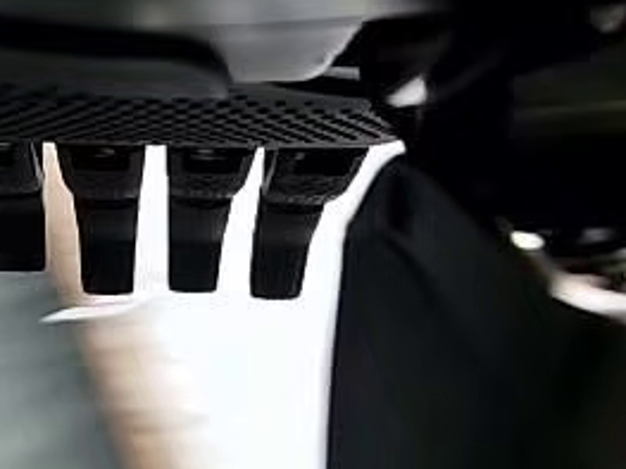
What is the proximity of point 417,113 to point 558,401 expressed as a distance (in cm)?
2.9

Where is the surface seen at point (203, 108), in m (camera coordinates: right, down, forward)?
(-0.012, -0.014, 0.079)

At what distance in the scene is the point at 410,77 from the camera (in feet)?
0.23

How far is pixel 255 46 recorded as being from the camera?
0.215ft

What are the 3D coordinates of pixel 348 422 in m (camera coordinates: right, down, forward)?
(0.004, 0.021, 0.081)

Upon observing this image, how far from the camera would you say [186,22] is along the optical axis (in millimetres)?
61

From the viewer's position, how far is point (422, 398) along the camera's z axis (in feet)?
0.23

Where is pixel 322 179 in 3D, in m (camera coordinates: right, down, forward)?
(0.001, -0.010, 0.139)

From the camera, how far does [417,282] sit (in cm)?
7.0

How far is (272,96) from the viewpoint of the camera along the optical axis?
77 mm

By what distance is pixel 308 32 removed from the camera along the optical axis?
0.07m

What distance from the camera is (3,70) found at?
66mm

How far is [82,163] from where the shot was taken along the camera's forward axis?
0.13 meters
